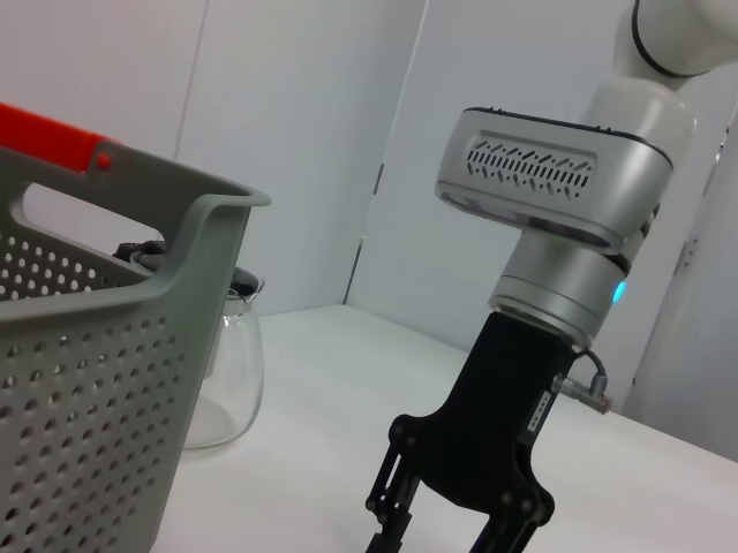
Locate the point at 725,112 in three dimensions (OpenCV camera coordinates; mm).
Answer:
(422, -196, 821)

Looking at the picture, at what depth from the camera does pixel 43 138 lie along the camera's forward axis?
0.41 m

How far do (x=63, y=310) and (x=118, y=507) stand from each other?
121 mm

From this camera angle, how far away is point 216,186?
356mm

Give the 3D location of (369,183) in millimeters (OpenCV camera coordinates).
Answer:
(11, -134, 968)

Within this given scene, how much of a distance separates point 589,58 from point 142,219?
2.214 ft

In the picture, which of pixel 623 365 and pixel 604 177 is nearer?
pixel 604 177

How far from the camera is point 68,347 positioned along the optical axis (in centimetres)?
24.0

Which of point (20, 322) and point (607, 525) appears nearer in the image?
point (20, 322)

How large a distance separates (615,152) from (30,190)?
0.41 metres

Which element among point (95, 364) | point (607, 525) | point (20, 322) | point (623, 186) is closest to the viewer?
point (20, 322)

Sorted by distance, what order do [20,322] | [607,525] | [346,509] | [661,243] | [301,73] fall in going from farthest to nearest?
[661,243]
[301,73]
[607,525]
[346,509]
[20,322]

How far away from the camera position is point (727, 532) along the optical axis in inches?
23.60

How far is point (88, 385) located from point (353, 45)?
25.76 inches

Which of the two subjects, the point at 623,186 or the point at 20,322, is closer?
the point at 20,322

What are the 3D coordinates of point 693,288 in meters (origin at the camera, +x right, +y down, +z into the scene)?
(0.398, 0.009, 0.850)

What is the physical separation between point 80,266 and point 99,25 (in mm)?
213

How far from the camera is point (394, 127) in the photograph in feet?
3.19

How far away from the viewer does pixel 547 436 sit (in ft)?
2.34

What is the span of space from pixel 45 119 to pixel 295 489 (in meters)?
0.28

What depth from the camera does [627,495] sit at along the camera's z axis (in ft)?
2.04

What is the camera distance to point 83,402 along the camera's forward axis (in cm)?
25.6

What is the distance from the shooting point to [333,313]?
95.0cm
